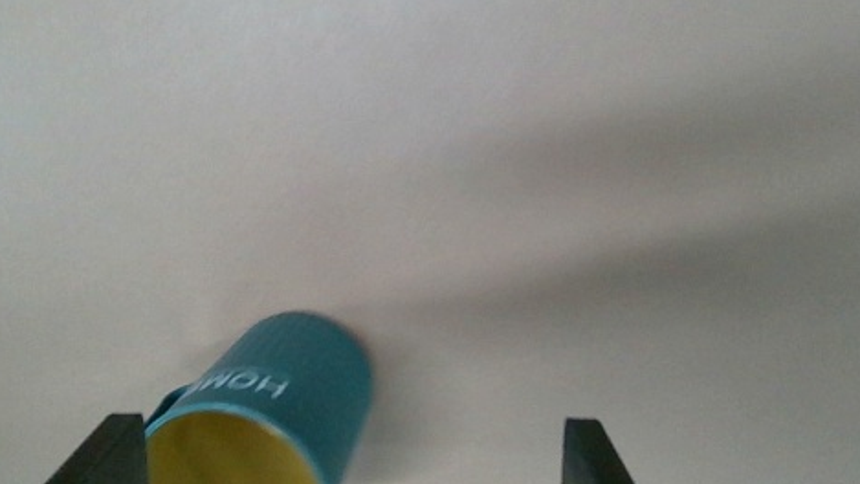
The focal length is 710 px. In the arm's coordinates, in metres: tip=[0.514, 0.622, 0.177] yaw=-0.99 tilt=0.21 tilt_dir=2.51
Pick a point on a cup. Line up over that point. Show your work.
Cup: at (297, 428)
Where the gripper would land: (458, 229)
Offset right in the picture: about -0.051 m
Offset up in the picture: about -0.058 m
Picture right, in the arm's axes = (cos(yaw), sin(yaw)) = (cos(-0.99), sin(-0.99)) = (0.549, -0.836)
Picture up, in the arm's axes = (-sin(yaw), cos(yaw)) = (0.836, 0.549)
Move = offset right * picture right + offset up * picture up = -0.051 * (0.549, -0.836) + (-0.058) * (0.836, 0.549) = (-0.076, 0.011) m
Target = tip + move = (0.514, 0.622) + (-0.076, 0.011) = (0.438, 0.633) m
Length of the move = sqrt((-0.076)^2 + 0.011^2) = 0.077 m
Lined up to begin with (within 0.02 m)? 0.077 >= 0.02, so no
